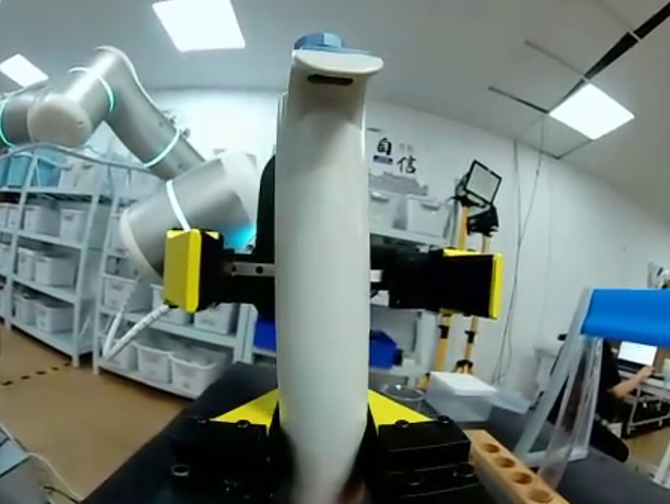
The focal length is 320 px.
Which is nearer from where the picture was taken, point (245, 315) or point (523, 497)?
point (523, 497)

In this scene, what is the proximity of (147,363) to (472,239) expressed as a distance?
103.76 inches

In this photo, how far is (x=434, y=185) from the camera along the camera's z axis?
252.3 cm

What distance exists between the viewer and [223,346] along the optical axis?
2.15 metres

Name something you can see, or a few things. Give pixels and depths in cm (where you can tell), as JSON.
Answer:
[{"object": "pipette", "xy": [322, 258]}, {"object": "holed wooden rack", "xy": [541, 498], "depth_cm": 13.8}]

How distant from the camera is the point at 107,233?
73.04 inches

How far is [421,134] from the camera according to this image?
8.445 feet

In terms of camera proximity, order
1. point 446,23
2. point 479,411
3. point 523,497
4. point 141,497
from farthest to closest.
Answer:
point 446,23, point 479,411, point 141,497, point 523,497

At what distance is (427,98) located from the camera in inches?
94.24

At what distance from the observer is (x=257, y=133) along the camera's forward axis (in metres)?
2.54

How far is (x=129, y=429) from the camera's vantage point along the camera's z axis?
126.0cm

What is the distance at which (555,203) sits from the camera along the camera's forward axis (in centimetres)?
256.6

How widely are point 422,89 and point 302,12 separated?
1.14m

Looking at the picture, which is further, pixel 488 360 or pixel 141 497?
pixel 488 360

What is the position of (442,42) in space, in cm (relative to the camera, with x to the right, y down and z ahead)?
(71.5, -140.1, 169.1)

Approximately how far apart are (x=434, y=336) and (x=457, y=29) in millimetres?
2114

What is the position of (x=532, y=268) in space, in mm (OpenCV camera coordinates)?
(1792, 114, 2477)

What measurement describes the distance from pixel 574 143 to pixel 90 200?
4505mm
